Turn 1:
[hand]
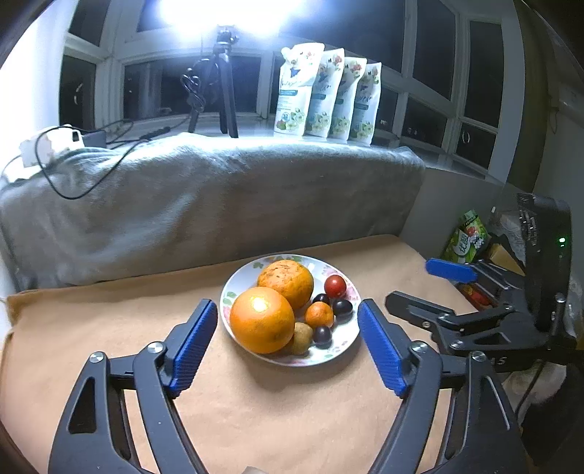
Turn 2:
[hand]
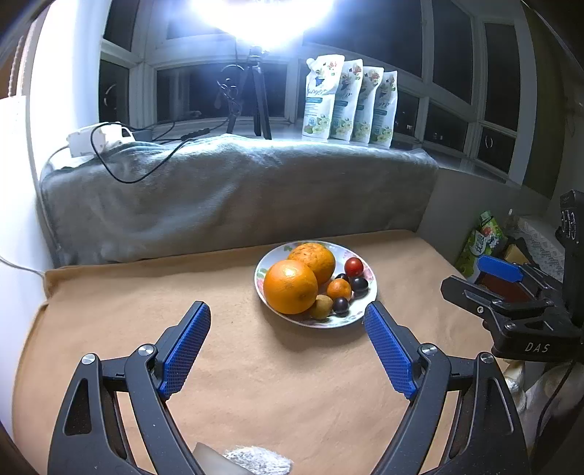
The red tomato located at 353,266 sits 0.32 m from the camera.
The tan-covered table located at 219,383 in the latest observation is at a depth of 0.20 m.
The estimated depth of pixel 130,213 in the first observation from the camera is 0.23 m.
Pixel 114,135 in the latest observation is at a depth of 0.25 m.
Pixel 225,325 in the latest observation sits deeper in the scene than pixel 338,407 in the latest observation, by 0.09 m.
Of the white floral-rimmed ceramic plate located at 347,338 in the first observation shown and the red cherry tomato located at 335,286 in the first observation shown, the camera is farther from the red cherry tomato.
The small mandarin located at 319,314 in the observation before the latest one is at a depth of 0.25 m.
